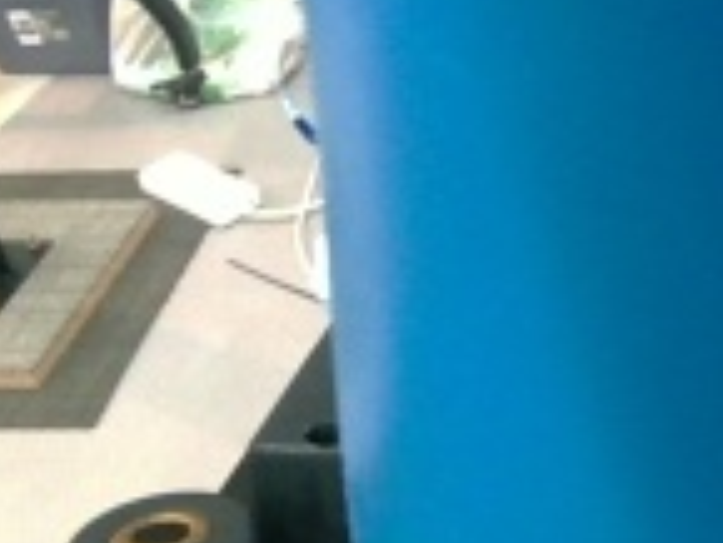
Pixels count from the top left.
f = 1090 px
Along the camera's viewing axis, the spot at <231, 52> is 87.1 inches out.
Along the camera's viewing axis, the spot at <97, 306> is 67.5 inches out.
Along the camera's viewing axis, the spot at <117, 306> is 67.2 inches out.
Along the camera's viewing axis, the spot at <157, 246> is 71.8 inches out.
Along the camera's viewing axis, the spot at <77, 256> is 71.5 inches out.
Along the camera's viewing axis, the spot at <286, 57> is 87.0 inches out.
